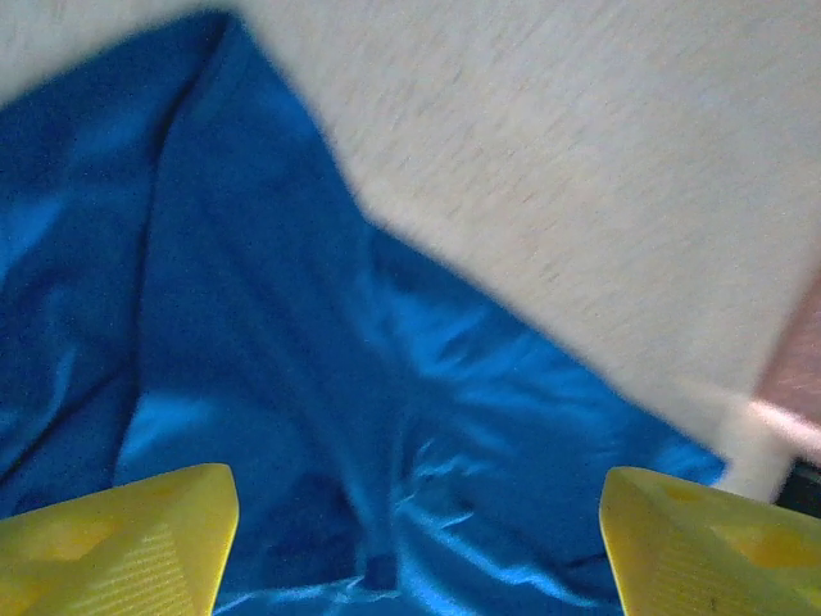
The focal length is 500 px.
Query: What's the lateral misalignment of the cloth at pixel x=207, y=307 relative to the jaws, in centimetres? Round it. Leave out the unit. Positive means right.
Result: -9
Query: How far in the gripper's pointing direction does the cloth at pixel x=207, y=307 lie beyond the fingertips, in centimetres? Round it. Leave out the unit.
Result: 11
